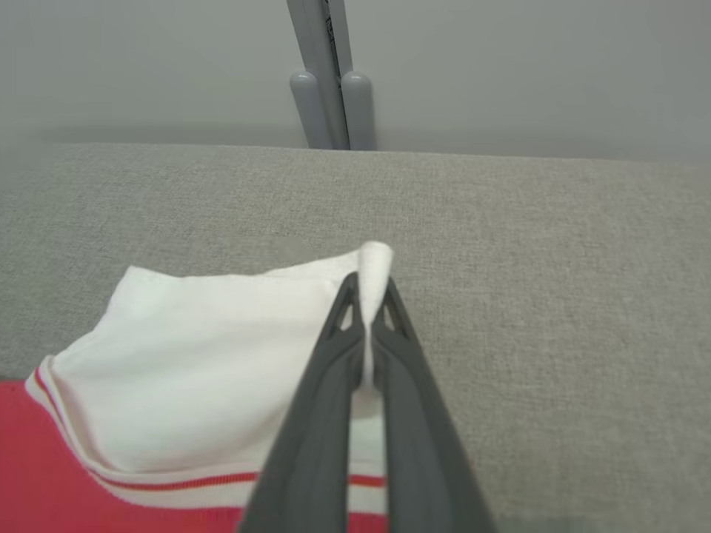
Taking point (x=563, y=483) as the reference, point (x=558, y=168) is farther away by 8.5 cm.
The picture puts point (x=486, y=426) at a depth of 14.6 cm.
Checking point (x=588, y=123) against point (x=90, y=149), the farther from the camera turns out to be point (x=588, y=123).
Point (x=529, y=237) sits 18.9 cm from the camera.
